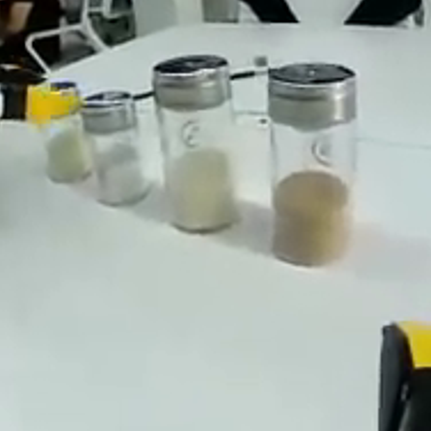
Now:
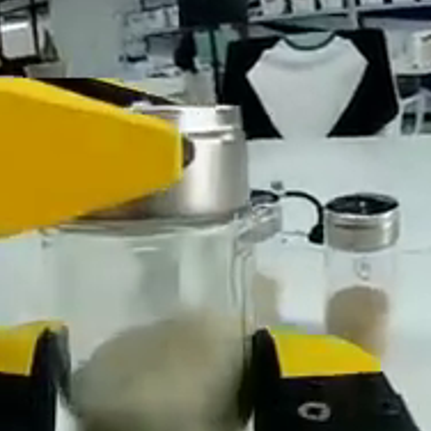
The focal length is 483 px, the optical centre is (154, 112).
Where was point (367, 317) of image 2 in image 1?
[323, 207]
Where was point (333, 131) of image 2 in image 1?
[350, 19]
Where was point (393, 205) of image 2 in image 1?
[347, 75]
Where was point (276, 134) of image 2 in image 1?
[292, 18]
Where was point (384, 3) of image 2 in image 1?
out of view
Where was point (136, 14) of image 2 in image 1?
out of view
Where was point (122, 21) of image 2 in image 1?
out of view
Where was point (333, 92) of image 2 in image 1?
out of view
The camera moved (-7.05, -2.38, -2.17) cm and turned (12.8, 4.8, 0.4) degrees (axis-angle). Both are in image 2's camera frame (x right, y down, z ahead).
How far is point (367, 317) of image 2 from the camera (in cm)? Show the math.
Match in image 1: (323, 207)
Lens distortion: too large to triangulate
Estimated depth ≈ 29.3 cm
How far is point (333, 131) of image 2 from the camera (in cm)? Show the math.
Match in image 1: (350, 19)
Lens distortion: too large to triangulate
Estimated depth ≈ 114.2 cm
